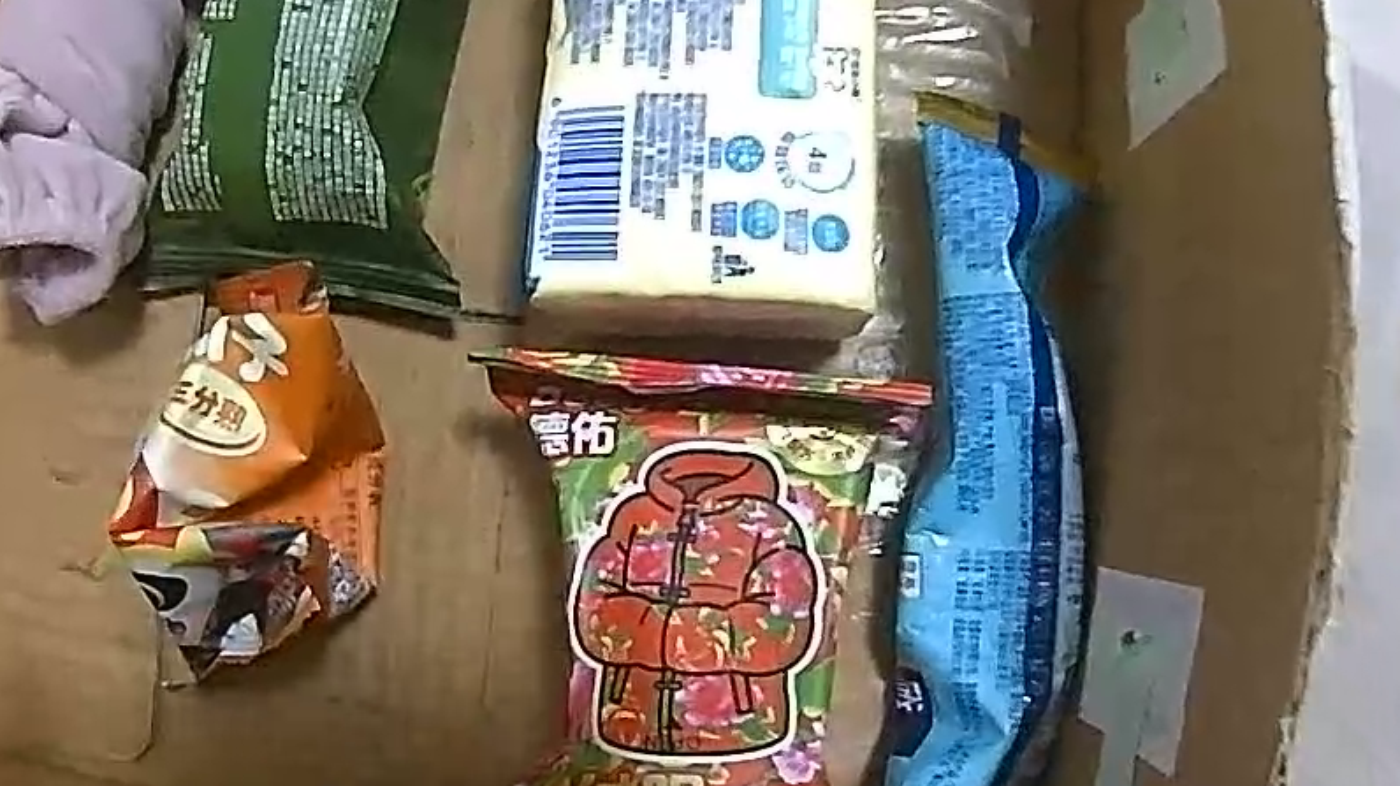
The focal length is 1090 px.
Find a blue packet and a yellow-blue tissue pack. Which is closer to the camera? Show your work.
Blue packet: at (989, 516), depth ≈ 18.2 cm
Yellow-blue tissue pack: at (707, 102), depth ≈ 15.9 cm
Compare the depths: 15.9 < 18.2
Closer to the camera: yellow-blue tissue pack
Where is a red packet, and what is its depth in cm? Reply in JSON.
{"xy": [707, 630], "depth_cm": 17.4}
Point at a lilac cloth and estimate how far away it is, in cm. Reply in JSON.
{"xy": [92, 94], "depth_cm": 17.2}
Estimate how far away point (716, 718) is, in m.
0.174
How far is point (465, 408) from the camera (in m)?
0.204
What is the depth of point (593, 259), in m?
0.162
